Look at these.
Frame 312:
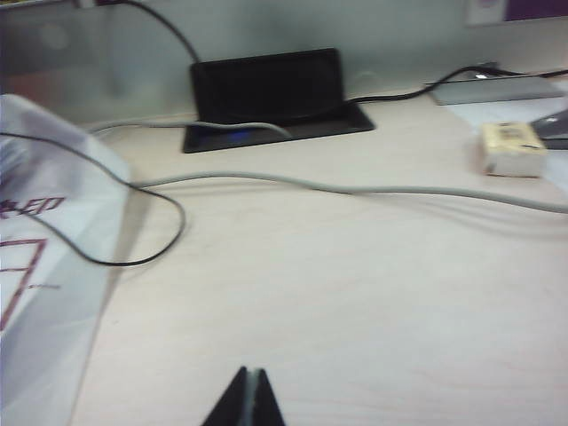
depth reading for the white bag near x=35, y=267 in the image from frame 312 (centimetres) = 31.6
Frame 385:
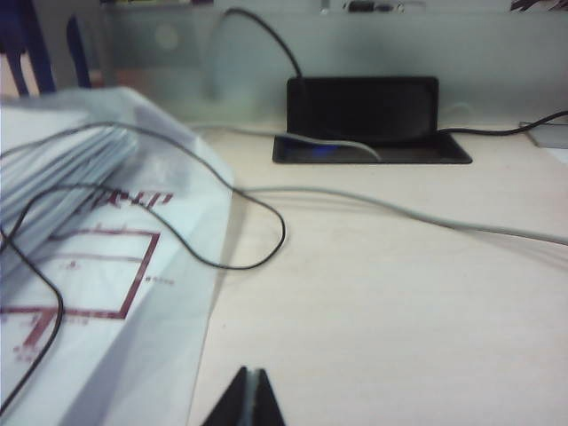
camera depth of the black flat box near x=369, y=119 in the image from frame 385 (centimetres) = 60.4
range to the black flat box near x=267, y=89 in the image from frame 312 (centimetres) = 60.3
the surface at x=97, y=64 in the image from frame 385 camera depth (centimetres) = 59.8
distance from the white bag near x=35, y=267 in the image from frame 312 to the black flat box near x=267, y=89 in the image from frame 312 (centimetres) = 40.2
